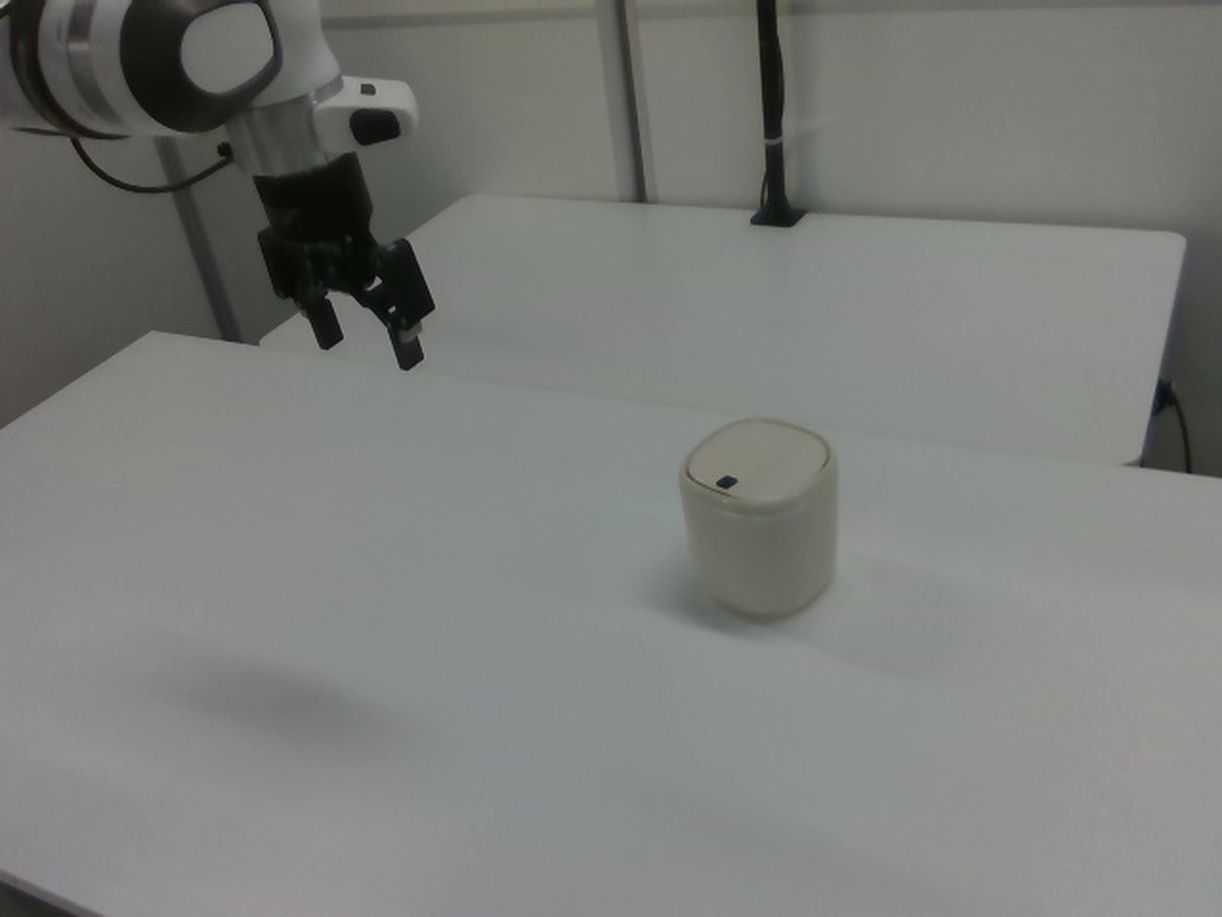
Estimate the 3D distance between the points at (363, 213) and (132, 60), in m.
0.208
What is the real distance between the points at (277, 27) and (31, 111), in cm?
15.9
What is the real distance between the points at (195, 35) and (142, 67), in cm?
3.6
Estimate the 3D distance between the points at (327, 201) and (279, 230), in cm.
4.5
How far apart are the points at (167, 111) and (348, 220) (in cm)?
16.8
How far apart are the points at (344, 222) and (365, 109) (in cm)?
8.2
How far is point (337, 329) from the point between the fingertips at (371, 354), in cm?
4.6
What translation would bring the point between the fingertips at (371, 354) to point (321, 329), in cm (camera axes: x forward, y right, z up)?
1.0, -4.2, 2.1
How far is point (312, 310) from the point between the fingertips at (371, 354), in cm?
5.8
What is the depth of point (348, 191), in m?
0.817
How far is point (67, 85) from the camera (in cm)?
68.3
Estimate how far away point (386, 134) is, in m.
0.794
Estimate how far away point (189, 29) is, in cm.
66.3
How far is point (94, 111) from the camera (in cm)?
69.1
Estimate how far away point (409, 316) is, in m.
0.842
